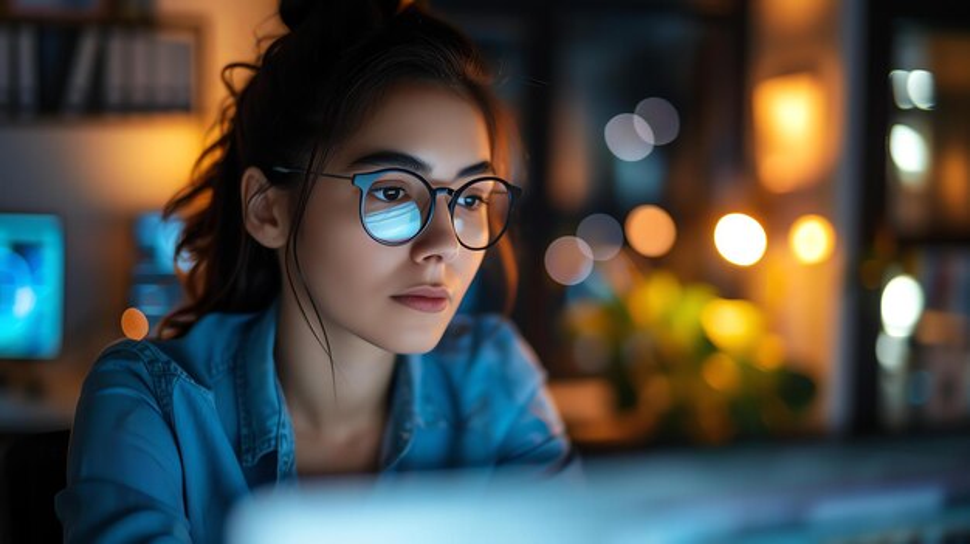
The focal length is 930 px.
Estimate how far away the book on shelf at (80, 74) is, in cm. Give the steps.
Opposite edges: (92, 28), (72, 111)
Physical size ≈ 32.9 cm
Size in pixels = √((92 - 72)² + (111 - 28)²) = 85 px
Depth = focal length × physical size / size in pixels = 930 × 32.9 / 85 = 360.0 cm
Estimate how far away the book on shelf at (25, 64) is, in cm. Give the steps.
Opposite edges: (25, 26), (28, 114)
Physical size ≈ 33.6 cm
Size in pixels = √((28 - 25)² + (114 - 26)²) = 88 px
Depth = focal length × physical size / size in pixels = 930 × 33.6 / 88 = 355.1 cm
